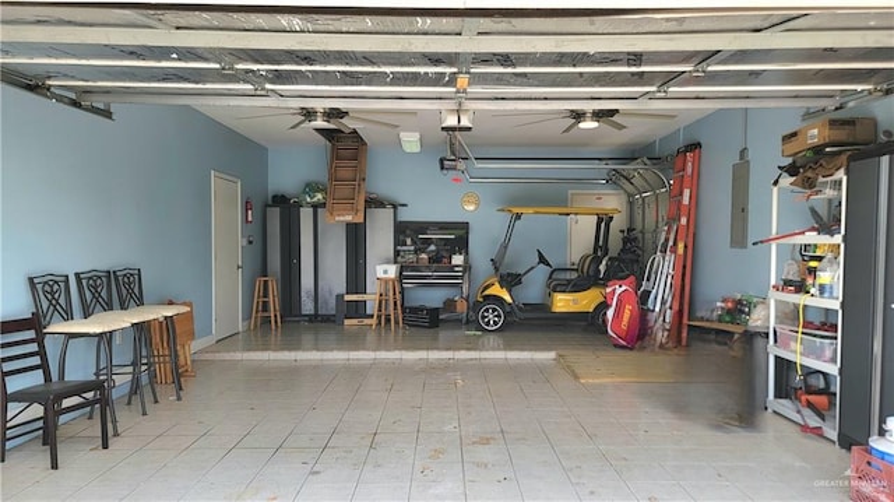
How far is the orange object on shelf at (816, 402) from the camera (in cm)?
379.1
